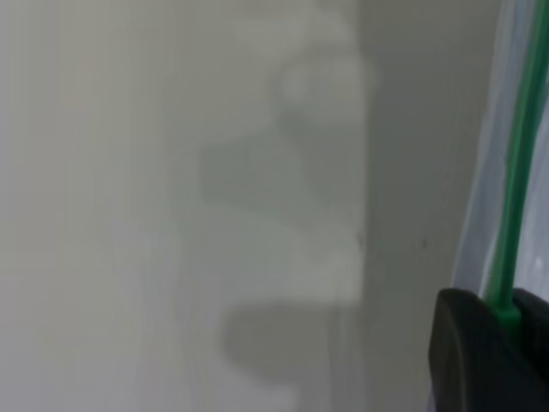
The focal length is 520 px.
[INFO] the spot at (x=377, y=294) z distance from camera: 0.235 m
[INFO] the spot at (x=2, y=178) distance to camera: 0.255 m
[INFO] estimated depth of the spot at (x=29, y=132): 0.257 m
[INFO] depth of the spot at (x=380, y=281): 0.236 m
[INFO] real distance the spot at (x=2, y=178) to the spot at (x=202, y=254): 0.105 m
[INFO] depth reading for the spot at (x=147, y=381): 0.237 m
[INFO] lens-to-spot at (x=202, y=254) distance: 0.242 m
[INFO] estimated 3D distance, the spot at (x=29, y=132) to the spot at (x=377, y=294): 0.183 m
